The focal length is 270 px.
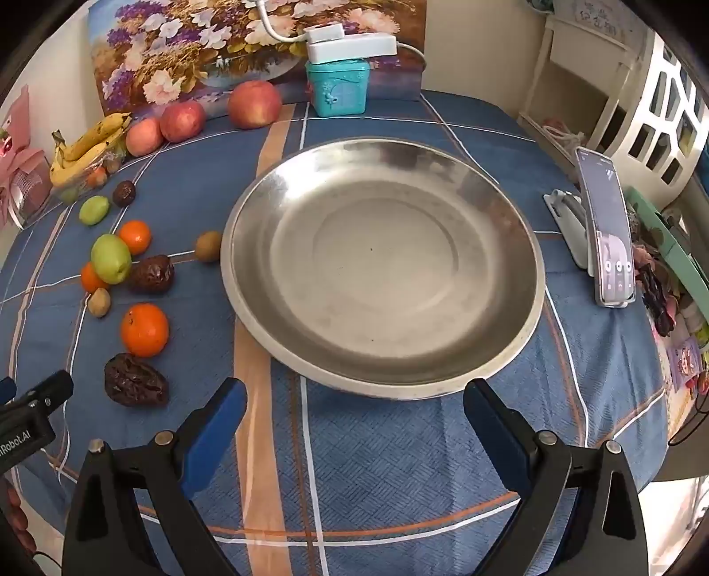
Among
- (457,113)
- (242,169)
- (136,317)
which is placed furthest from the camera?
(457,113)

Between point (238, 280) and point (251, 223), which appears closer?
point (238, 280)

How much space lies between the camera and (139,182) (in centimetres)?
25.5

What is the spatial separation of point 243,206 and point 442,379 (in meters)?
0.177

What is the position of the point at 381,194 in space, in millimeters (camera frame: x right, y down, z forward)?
(25, -99, 230)

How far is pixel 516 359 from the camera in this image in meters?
0.162

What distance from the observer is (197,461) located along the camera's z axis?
59 mm

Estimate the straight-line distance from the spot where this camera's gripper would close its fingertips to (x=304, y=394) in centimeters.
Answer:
4.1

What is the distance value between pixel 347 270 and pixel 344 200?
0.075m

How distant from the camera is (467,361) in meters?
0.145

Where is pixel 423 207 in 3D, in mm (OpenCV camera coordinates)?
(62, -85, 224)

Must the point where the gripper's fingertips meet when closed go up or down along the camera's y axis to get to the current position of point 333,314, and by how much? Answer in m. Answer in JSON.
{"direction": "up", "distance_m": 0.030}

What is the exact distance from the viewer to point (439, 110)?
34.1 cm

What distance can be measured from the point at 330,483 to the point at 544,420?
14.7cm

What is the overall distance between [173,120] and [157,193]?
14.2 cm

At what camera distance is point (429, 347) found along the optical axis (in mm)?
167

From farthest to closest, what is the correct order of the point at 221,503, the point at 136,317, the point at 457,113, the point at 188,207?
the point at 457,113 > the point at 188,207 > the point at 136,317 > the point at 221,503

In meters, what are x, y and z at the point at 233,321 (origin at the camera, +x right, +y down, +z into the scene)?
(-0.082, 0.012, 0.173)

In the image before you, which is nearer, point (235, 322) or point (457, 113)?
point (235, 322)

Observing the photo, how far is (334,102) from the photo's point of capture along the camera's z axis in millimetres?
291

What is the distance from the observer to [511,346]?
0.133 m

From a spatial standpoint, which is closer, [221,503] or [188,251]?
[221,503]

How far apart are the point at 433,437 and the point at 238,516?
12.7 cm

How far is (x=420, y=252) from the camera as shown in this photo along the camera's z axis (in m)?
0.202

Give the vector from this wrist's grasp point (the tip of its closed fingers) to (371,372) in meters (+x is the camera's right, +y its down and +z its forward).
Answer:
(0.009, 0.001, 0.017)

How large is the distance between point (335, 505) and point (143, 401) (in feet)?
0.436

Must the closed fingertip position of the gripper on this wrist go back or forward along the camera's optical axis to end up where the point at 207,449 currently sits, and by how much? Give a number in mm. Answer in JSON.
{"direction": "back", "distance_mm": 64}
